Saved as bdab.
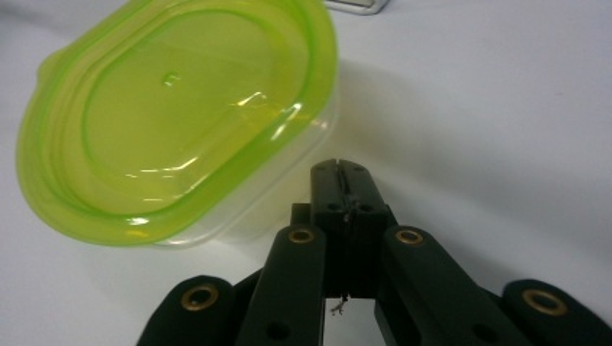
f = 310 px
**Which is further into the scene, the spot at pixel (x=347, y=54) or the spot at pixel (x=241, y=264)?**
the spot at pixel (x=347, y=54)

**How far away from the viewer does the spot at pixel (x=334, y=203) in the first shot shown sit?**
around 8.1 centimeters

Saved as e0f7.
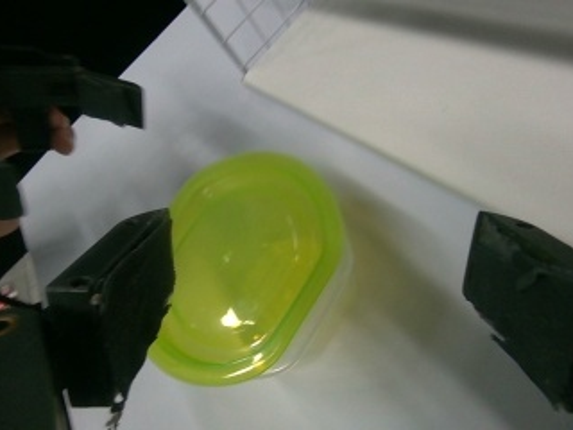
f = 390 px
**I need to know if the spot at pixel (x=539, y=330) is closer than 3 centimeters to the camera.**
no

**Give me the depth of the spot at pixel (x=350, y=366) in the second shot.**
around 18.0 centimeters

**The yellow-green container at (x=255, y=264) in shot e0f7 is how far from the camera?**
around 16.1 centimeters

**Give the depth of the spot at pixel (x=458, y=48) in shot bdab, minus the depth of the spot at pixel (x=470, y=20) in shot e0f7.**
-7.7 centimeters

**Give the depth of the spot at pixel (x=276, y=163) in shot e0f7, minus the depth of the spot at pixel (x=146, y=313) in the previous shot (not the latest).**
4.7 centimeters

